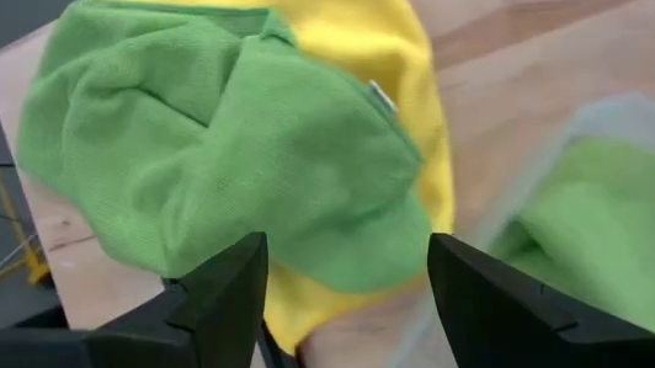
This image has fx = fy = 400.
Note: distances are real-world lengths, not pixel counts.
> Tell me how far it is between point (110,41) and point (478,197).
25 cm.
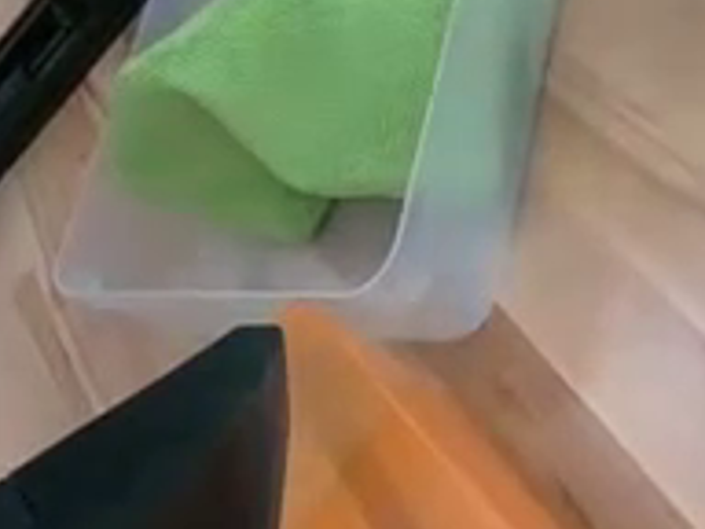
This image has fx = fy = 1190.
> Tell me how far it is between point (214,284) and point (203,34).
13 cm.
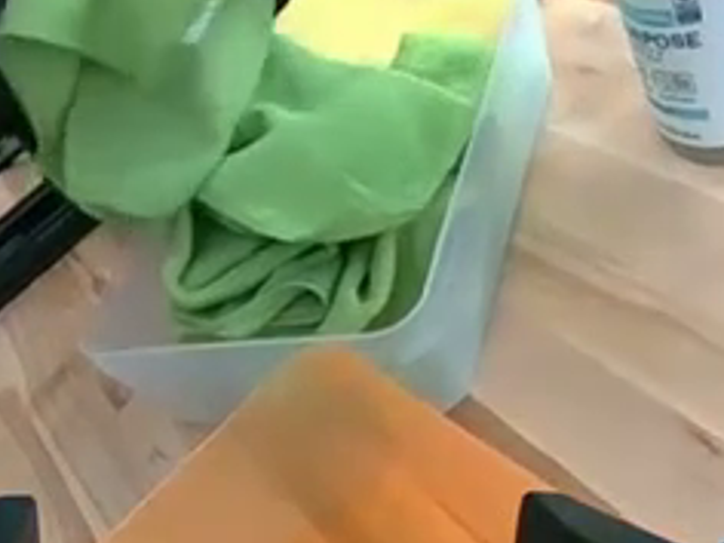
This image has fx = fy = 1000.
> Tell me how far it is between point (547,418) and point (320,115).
17 cm.
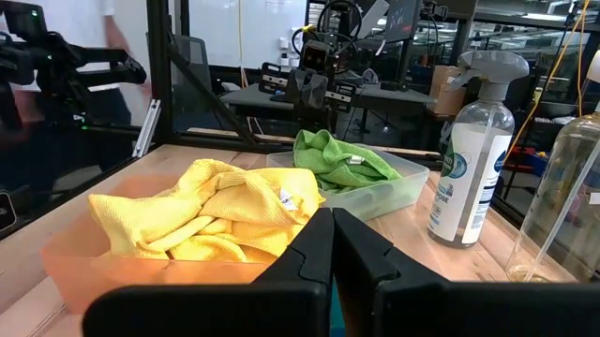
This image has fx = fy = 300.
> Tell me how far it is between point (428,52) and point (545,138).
162 cm.
